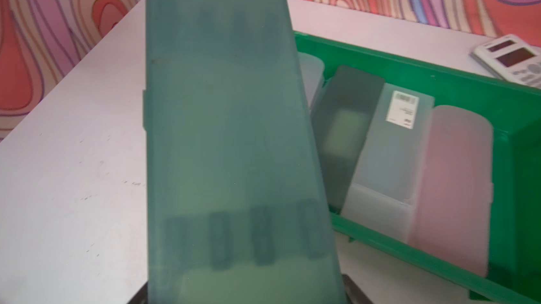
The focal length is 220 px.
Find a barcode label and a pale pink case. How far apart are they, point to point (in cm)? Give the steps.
Barcode label: pixel (403, 103), depth ≈ 31.3 cm
Pale pink case: pixel (450, 219), depth ≈ 25.2 cm
Difference across the image ≈ 14.3 cm
Depth difference = 31.3 - 25.2 = 6.1 cm
Straight-line distance = √(difference across the image² + depth difference²) = √(14.3² + 6.1²) = 15.5 cm
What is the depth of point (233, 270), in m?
0.086
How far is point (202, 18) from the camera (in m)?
0.115
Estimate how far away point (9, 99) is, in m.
0.409
